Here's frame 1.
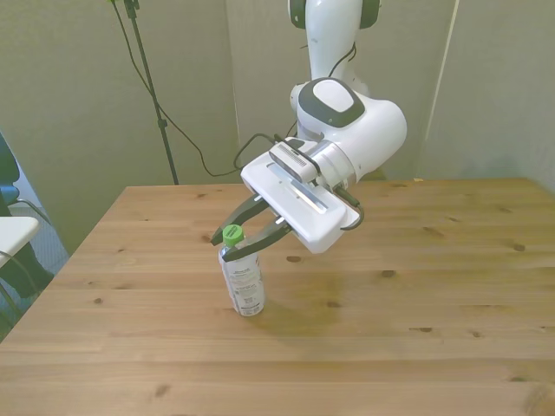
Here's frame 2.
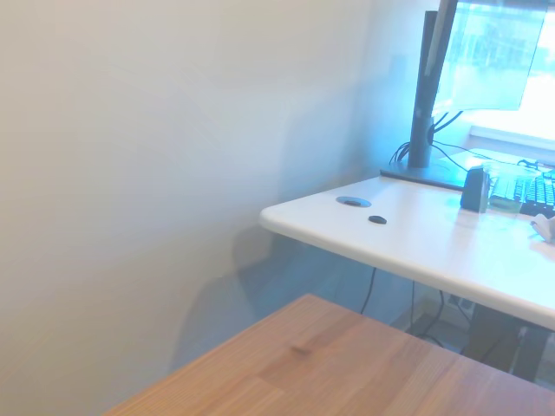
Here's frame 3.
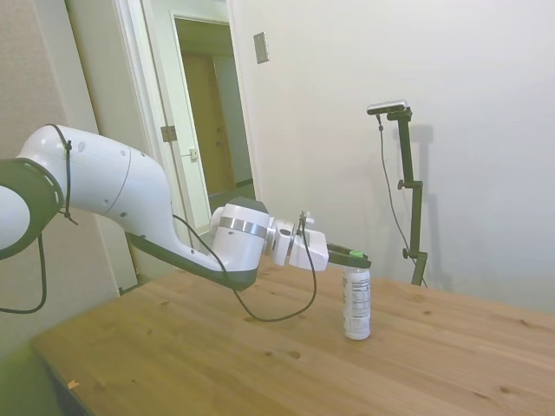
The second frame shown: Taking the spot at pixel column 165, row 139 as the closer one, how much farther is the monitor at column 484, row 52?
Approximately 0.60 metres

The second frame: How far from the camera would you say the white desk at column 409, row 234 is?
Approximately 0.86 metres

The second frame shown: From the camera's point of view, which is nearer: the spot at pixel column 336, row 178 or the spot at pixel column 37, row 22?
The spot at pixel column 37, row 22

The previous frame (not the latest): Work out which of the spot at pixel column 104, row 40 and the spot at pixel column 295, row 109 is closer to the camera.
The spot at pixel column 104, row 40

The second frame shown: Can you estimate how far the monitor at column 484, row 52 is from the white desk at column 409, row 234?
Approximately 0.74 metres

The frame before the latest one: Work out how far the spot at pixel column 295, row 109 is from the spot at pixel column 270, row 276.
Approximately 0.34 metres

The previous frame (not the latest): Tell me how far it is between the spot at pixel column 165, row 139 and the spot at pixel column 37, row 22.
Approximately 0.24 metres

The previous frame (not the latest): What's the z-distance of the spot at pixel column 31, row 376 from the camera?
Approximately 0.69 metres

